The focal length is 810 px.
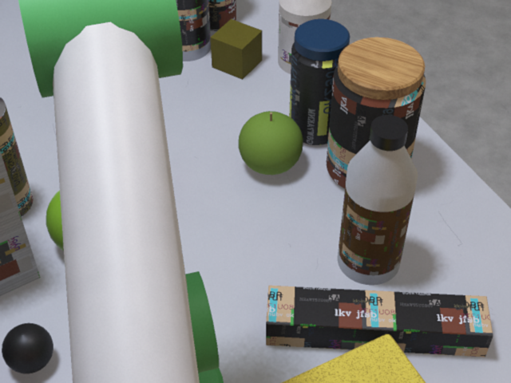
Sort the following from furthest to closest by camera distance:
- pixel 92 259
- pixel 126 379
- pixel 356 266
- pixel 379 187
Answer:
pixel 356 266
pixel 379 187
pixel 92 259
pixel 126 379

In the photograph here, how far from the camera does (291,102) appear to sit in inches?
34.30

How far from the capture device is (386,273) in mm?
755

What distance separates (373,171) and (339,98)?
126 mm

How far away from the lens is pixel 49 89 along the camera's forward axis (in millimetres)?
437

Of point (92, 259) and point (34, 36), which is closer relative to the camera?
point (92, 259)

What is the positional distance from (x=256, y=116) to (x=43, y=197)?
0.782 feet

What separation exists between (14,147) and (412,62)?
38.7cm

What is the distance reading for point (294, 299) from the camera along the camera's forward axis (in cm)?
71.0

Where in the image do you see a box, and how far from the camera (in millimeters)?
(378, 319), 695 millimeters

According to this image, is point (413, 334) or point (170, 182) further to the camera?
point (413, 334)

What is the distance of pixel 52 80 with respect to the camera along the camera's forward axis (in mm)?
431

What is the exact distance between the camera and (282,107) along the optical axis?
94.2 centimetres

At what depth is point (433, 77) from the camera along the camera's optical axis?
216.2 centimetres

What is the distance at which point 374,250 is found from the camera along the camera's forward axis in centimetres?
72.7

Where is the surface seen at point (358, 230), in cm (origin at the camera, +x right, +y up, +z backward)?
(9.1, -3.5, -71.6)

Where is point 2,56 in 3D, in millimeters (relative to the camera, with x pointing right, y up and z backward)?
(-317, 170, -1012)

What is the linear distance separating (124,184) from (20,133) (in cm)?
57.4

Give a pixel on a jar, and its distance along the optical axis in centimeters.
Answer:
[371, 94], 74.6 centimeters
